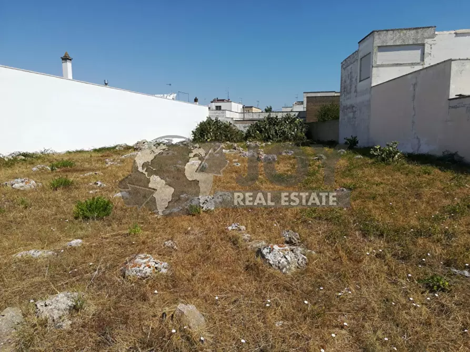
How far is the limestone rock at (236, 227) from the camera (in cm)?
457.8
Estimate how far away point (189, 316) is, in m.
2.461
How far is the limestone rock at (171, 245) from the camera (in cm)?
395.3
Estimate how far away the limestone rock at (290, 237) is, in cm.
412.1
